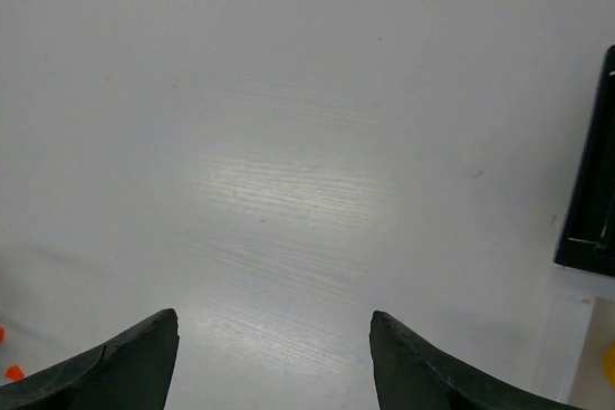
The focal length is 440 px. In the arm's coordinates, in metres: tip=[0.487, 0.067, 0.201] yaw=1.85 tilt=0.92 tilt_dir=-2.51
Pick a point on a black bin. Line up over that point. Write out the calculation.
Black bin: at (603, 168)
Where the gripper would land: (390, 283)
Gap right in the picture ~ 0.120 m
Gap up in the picture ~ 0.067 m
Picture right, in the arm's axes = (cos(yaw), sin(yaw)) = (cos(1.85), sin(1.85)) = (-0.276, 0.961)
Picture up, in the arm's axes = (-sin(yaw), cos(yaw)) = (-0.961, -0.276)
Move = gap right * picture right + gap up * picture up = 0.120 * (-0.276, 0.961) + 0.067 * (-0.961, -0.276) = (-0.098, 0.097) m
Target = tip + move = (0.487, 0.067) + (-0.098, 0.097) = (0.389, 0.164) m
Length of the move = sqrt((-0.098)**2 + 0.097**2) = 0.138 m
Lined up before moving (within 0.02 m)? 0.138 >= 0.02, so no
